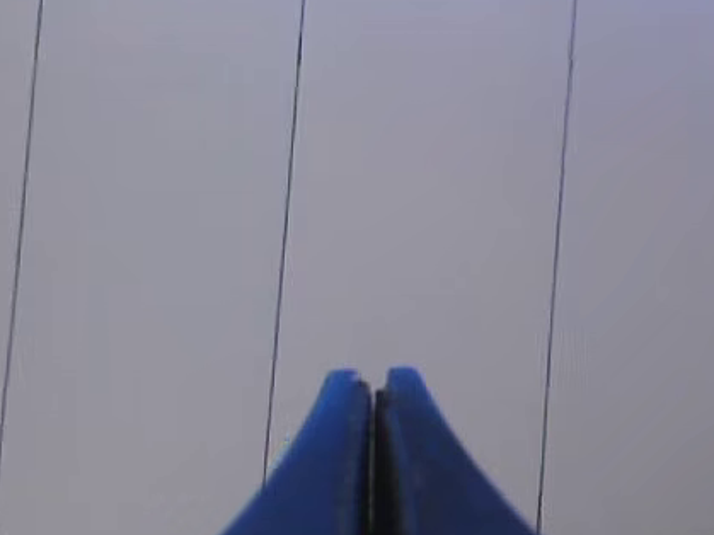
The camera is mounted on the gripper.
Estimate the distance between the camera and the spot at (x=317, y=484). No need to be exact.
Looks like 89 millimetres.
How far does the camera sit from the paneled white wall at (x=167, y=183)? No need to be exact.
Roughly 1147 millimetres.
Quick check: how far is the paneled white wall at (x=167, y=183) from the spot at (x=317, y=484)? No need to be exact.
It comes to 1097 millimetres.
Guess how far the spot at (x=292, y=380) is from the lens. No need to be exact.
It's about 1155 millimetres away.
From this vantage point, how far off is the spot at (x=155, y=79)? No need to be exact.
It's 1135 millimetres away.
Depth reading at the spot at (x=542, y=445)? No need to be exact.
I'd say 1123 millimetres.
